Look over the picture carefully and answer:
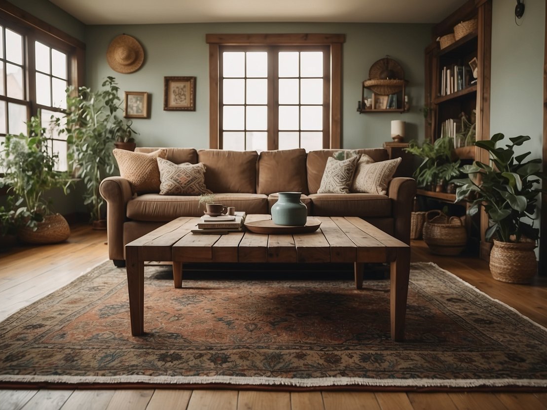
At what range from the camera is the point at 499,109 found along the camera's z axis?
3.66 m

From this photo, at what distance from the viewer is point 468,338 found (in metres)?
1.85

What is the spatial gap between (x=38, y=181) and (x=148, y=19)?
2540mm

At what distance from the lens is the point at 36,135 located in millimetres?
4684

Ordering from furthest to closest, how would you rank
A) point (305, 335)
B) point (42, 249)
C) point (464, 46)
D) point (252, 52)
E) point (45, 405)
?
point (252, 52) > point (464, 46) > point (42, 249) > point (305, 335) > point (45, 405)

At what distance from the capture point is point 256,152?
425cm

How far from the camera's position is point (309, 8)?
501cm

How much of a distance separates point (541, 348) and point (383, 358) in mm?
663

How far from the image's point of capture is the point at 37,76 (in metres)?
4.80

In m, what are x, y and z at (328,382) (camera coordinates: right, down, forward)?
(0.18, 0.59, 1.45)

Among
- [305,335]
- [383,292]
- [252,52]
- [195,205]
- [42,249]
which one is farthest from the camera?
[252,52]

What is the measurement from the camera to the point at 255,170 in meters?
4.12

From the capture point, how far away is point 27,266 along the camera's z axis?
325 cm

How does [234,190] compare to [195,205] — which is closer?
[195,205]

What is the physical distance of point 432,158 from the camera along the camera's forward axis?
15.0 ft

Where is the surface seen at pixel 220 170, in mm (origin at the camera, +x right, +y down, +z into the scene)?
(-488, -321, 4006)

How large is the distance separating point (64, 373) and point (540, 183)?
10.4 ft

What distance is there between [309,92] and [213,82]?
126 centimetres

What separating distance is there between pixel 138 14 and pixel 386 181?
367 centimetres

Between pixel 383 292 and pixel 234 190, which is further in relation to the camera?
pixel 234 190

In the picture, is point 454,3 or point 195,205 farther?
point 454,3

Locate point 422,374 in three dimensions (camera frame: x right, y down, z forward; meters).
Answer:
(0.51, 0.58, 1.51)

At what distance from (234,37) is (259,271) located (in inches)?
139
